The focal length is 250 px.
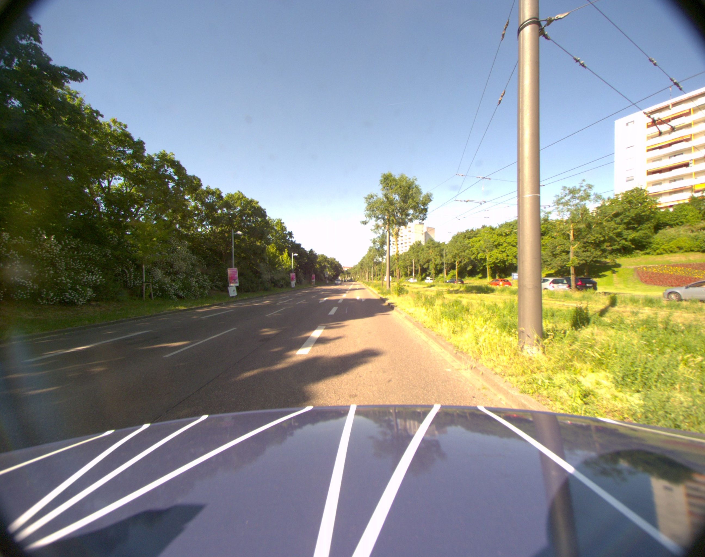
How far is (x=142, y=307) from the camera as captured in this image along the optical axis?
14650mm

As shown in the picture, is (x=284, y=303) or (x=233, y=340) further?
(x=284, y=303)

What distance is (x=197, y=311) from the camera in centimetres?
1569

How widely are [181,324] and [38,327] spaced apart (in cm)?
484

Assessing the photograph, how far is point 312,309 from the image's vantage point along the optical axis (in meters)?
14.3

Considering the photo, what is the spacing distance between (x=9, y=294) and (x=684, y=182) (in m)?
99.4

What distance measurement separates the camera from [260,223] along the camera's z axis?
27127 mm

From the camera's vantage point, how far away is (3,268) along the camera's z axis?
1039cm

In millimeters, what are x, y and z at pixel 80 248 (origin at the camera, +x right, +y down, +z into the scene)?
(-16391, -1929, 14814)

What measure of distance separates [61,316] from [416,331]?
51.0 feet

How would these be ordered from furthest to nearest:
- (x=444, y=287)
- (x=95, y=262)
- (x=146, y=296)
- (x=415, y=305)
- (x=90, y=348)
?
(x=444, y=287)
(x=146, y=296)
(x=95, y=262)
(x=415, y=305)
(x=90, y=348)

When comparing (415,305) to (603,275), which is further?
(603,275)

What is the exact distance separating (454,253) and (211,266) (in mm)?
32551

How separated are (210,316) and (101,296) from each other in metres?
6.73

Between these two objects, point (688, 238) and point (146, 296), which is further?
point (688, 238)

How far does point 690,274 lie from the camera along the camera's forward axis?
2638 centimetres

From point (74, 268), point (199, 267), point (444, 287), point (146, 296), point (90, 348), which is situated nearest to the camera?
point (90, 348)

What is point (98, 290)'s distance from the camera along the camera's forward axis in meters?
13.8

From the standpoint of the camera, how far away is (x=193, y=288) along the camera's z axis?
1944 centimetres

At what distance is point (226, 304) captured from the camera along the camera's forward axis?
62.8 feet

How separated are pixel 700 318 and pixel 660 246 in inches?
1455

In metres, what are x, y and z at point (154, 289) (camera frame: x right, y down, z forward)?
(-13.45, 0.56, 16.67)

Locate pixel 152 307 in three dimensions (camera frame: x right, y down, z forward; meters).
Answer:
(-12.10, 1.58, 14.92)
